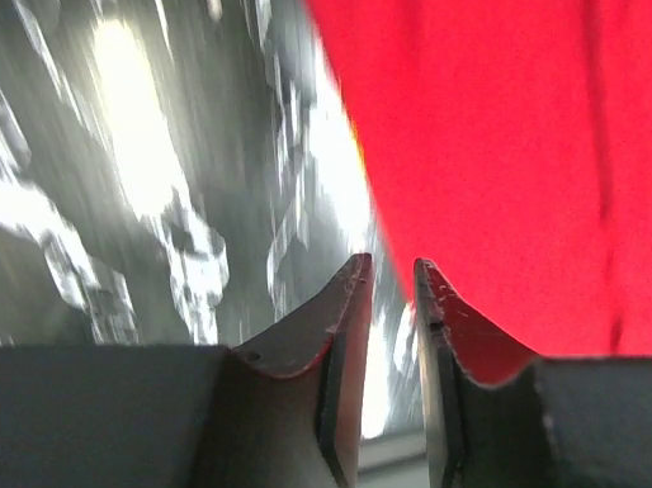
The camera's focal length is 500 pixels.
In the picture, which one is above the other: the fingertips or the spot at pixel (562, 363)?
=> In the picture, the fingertips are above the spot at pixel (562, 363).
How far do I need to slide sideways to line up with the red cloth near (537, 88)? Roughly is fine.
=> About 7 cm right, I think.
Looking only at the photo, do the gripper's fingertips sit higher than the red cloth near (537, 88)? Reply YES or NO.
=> NO.
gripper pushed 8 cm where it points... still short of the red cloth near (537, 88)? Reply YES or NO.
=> YES
